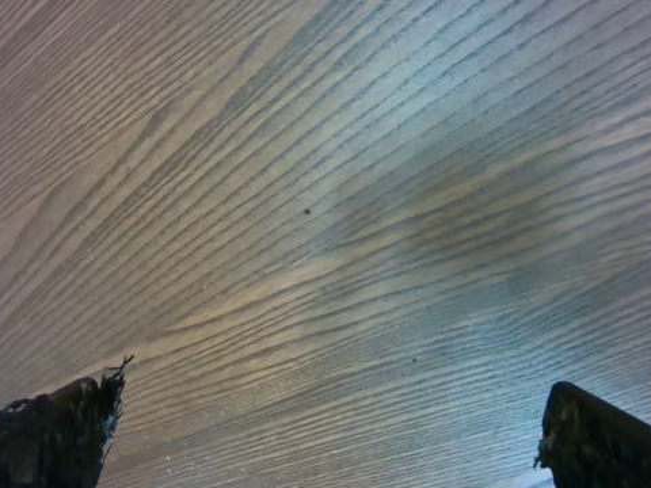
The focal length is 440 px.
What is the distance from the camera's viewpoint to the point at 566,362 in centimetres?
22.5

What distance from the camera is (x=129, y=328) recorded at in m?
0.30

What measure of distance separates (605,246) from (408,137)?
4.29 inches

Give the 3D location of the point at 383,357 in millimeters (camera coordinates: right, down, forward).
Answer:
(33, 65, 254)

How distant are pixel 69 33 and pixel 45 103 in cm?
4.8

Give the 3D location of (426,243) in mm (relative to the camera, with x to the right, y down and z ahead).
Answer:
(54, 0, 233)

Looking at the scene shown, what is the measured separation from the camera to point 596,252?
21.1 centimetres

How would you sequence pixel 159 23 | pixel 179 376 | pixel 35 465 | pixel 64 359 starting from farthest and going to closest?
pixel 64 359 > pixel 179 376 > pixel 159 23 > pixel 35 465

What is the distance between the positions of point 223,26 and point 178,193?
0.325ft

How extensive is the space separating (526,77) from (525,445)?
0.19 meters

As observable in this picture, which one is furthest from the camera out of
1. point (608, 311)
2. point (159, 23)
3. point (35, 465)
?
point (159, 23)

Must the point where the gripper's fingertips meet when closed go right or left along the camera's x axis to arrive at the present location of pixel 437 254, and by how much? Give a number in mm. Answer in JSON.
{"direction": "right", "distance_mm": 58}

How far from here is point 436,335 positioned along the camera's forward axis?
242mm

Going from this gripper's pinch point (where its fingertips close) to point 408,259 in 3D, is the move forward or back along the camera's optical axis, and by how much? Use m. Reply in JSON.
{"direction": "forward", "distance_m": 0.143}

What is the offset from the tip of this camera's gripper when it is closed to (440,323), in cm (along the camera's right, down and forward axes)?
(6.1, 0.9, 14.5)

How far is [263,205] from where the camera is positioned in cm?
25.5

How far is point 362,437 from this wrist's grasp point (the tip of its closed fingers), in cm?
19.4

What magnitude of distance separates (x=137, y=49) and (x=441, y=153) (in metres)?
0.19

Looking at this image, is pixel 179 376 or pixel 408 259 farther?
pixel 179 376

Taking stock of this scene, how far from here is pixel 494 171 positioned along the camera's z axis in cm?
21.6

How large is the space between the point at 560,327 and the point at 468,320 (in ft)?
0.15

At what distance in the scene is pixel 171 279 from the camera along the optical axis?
0.934 ft

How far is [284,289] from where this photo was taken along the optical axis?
0.26 m

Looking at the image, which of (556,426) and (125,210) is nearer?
(556,426)

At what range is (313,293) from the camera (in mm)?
258

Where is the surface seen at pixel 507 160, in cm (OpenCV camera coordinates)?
(8.9, -4.1, 21.3)
